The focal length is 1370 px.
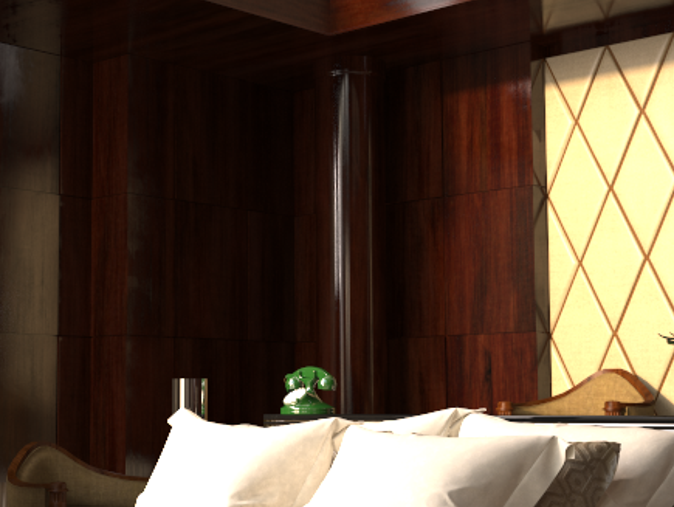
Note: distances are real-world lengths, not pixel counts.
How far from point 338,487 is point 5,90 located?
3598mm

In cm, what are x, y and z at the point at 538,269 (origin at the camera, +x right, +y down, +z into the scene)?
(83, 6, 575)

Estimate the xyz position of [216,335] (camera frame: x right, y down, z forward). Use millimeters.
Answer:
(-547, 371, 6184)

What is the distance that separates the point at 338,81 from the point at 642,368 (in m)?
1.78

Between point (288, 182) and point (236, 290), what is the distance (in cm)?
65

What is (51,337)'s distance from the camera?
578 cm

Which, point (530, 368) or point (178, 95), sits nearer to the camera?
point (530, 368)

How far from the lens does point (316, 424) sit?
9.28 feet

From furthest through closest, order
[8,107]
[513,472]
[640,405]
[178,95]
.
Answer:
[178,95]
[8,107]
[640,405]
[513,472]

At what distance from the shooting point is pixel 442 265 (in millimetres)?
6041

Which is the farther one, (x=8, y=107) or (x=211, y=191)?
(x=211, y=191)

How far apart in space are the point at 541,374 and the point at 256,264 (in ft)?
4.83

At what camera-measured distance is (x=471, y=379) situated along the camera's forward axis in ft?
19.3

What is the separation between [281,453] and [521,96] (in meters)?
3.34

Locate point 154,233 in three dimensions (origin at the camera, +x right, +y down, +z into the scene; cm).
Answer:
(-80, -9, 594)

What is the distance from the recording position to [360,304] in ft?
19.4

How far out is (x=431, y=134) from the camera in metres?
6.13

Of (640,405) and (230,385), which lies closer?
(640,405)

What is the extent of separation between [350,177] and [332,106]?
1.08ft

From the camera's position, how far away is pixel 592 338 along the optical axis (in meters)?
5.63

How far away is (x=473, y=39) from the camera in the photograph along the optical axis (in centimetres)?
580

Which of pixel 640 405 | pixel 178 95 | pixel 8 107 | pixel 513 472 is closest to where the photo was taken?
pixel 513 472

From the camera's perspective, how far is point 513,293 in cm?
578
